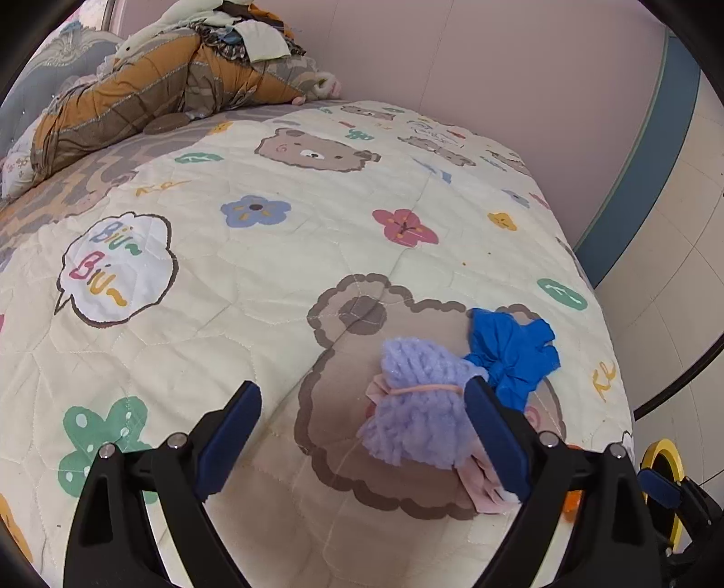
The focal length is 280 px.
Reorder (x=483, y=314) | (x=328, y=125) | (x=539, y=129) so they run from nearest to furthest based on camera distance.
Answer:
1. (x=483, y=314)
2. (x=328, y=125)
3. (x=539, y=129)

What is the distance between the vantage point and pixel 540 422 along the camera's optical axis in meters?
0.172

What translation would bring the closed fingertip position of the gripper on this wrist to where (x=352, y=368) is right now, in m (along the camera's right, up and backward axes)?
(-0.006, -0.006, -0.053)

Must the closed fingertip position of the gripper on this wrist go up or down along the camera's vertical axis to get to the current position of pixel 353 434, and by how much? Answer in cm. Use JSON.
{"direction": "down", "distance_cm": 4.0}

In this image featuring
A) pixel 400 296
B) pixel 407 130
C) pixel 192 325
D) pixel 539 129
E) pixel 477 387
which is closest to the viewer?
pixel 477 387

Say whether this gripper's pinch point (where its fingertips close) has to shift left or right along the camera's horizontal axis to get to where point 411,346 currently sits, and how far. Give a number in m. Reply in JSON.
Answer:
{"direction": "right", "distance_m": 0.025}

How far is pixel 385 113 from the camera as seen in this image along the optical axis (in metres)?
0.971

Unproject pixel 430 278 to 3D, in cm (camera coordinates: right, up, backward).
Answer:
(6.5, 2.8, -26.0)

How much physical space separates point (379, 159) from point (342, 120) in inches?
15.83

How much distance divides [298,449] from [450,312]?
0.542 ft

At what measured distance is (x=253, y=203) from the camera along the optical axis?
0.292 m

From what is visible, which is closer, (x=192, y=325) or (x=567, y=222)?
(x=192, y=325)

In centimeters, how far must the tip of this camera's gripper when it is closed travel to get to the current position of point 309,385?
5.2

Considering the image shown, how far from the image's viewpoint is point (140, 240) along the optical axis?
212 millimetres

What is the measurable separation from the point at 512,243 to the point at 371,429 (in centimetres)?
35.3

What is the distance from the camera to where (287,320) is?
0.197 metres

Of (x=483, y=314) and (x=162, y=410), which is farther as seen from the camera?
(x=483, y=314)

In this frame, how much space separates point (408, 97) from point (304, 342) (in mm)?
1513

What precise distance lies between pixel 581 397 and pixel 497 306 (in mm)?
128

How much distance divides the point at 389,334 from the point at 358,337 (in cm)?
2.4

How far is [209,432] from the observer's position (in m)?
0.071

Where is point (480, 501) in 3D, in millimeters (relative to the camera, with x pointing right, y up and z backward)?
(74, -122, -131)

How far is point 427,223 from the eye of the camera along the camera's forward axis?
34.4 cm

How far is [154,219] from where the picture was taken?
0.238 meters

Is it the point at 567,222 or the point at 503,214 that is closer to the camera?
the point at 503,214

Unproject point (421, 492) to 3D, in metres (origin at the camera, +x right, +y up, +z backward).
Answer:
(0.034, -0.108, -0.134)

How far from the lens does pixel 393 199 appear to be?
369mm
